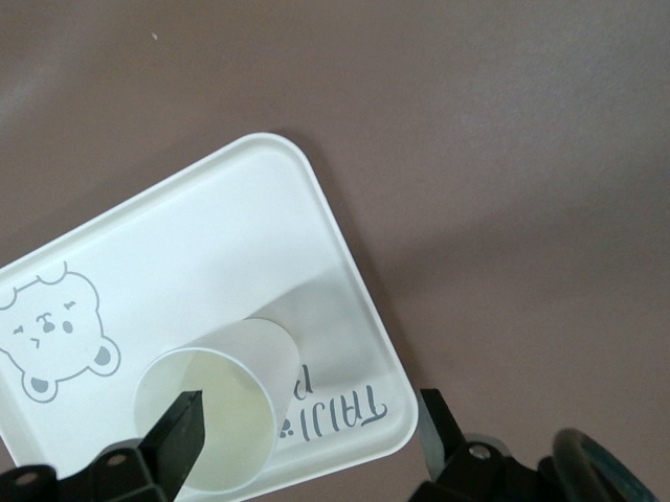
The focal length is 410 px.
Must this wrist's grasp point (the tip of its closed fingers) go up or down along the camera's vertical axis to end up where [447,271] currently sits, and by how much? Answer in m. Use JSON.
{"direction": "up", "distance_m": 0.048}

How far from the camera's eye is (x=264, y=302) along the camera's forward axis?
26.6cm

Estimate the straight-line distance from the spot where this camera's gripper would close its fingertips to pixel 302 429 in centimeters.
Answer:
12.6

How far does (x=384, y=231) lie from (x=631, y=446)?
0.199 m

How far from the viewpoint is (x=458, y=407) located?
258 millimetres

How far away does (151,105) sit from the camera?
0.263m

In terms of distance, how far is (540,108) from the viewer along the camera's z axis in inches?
8.96

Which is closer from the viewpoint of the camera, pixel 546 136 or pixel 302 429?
pixel 546 136

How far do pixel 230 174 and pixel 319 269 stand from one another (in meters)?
0.083

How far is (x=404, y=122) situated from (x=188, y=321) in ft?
0.629

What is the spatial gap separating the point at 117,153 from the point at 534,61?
0.266 meters

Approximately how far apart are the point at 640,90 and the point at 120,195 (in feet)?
1.055

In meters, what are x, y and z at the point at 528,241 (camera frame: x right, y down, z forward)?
(0.113, -0.007, 0.238)

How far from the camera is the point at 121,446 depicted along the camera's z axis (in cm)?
11.2

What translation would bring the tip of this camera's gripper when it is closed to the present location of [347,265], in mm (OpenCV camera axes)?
(17, -52, 89)

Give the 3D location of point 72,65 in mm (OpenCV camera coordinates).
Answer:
(-177, -125, 268)

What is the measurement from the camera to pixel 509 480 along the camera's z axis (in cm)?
10.0

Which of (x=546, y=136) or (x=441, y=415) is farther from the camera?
(x=546, y=136)

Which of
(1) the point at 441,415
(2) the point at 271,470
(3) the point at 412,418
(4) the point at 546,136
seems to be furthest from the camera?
(2) the point at 271,470

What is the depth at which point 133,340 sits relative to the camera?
0.285 m

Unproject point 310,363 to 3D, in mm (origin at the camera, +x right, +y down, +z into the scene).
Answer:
(-18, 73, 267)

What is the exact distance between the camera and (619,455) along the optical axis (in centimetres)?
24.6

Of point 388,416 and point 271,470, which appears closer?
point 388,416

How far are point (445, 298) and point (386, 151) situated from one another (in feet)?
0.319

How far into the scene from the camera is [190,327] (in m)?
0.277

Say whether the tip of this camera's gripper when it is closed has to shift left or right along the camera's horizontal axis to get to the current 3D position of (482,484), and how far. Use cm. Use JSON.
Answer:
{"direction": "right", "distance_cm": 4.5}

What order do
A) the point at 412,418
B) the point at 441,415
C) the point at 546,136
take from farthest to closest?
the point at 412,418, the point at 546,136, the point at 441,415
